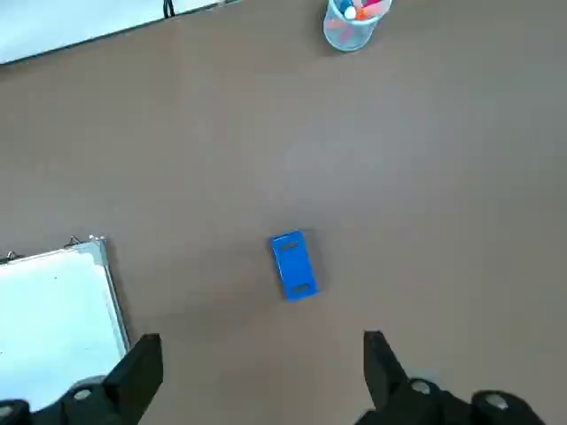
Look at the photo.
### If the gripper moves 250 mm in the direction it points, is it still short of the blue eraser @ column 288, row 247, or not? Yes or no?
Yes

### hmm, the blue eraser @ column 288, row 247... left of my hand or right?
Right

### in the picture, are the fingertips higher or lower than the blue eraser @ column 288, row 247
Lower

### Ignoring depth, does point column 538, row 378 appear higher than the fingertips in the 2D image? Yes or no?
No

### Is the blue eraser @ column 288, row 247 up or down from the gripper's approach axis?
Down

